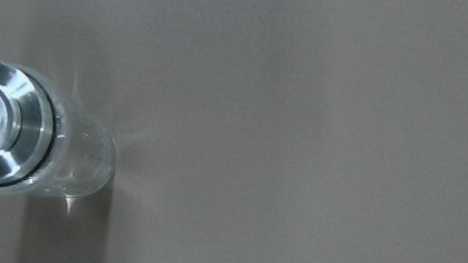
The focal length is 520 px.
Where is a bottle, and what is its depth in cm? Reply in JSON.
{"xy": [0, 130], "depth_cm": 20.3}
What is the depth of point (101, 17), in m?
0.374
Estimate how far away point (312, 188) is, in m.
0.366
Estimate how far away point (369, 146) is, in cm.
36.5
